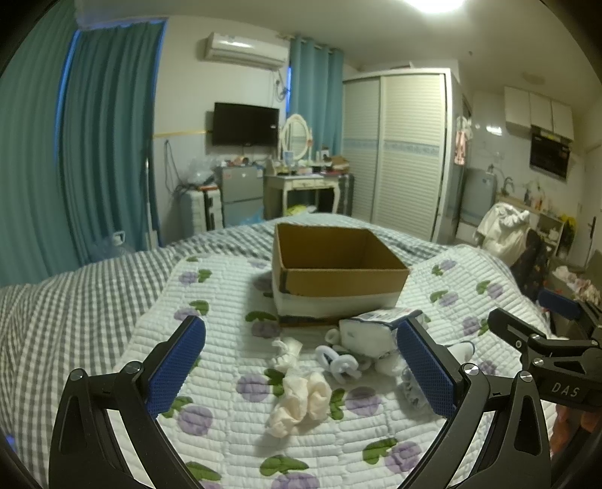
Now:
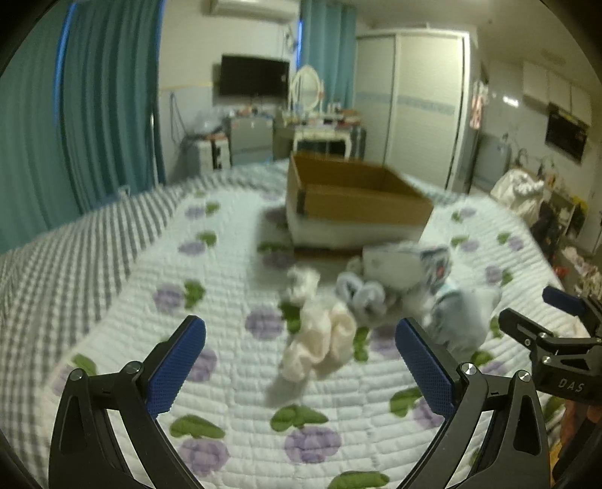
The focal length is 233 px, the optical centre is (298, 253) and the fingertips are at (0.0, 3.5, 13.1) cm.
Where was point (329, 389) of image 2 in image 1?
[309, 442]
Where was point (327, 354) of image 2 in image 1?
[305, 416]
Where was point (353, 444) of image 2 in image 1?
[330, 486]
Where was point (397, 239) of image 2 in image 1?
[372, 308]
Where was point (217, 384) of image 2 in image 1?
[214, 438]
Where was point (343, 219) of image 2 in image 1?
[322, 294]
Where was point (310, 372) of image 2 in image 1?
[293, 429]
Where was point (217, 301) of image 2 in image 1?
[211, 366]
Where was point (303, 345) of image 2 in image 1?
[285, 408]
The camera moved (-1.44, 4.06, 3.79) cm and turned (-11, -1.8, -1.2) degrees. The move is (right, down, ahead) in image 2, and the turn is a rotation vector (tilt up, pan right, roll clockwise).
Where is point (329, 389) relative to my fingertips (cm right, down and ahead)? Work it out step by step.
In image 1: (309, 442)
Lens distortion: too large to triangulate
Depth ~ 19.3 cm
Right of the camera ~ 3.0 cm
Down from the camera ~ 13.0 cm
Offset = (right, down, depth) - fingertips = (3.0, 13.0, 19.3) - (0.0, 3.5, 13.1) = (3.0, 9.5, 6.2) cm
If I closed now, would that point be between the fingertips? no
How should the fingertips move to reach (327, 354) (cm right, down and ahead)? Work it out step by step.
In image 1: (305, 416)
Lens distortion: large, but it has little effect on this depth
Without the rotation = (305, 416) rotated by (11, 1.8, 1.2) degrees = (309, 357)
Disparity in x = 309 - 327 = -18 px
Pixels from centre = 309 - 298 = 11 px
Depth = (focal length * move right - pixels from centre * move ahead) / disparity = (233 * (-1.44) - 11 * 3.79) / (-18) = (-335.52 - 41.69) / (-18) = -377.21 / (-18) = 21.0 cm
Right of the camera ~ 2.8 cm
Down from the camera ~ 9.8 cm
Offset = (right, down, depth) - fingertips = (2.8, 9.8, 21.0) - (0.0, 3.5, 13.1) = (2.8, 6.3, 7.9) cm
If I closed now, would that point be between the fingertips? no
